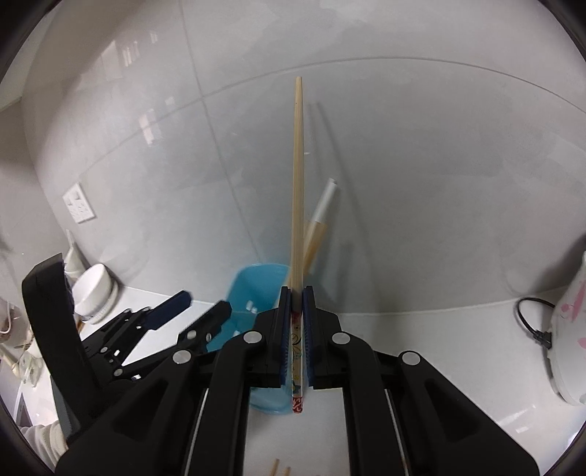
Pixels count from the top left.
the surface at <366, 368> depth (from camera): 62 millimetres
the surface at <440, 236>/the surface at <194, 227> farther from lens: the surface at <194, 227>
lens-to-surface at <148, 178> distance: 249 millimetres
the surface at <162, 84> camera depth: 165 millimetres
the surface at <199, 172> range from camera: 231 millimetres
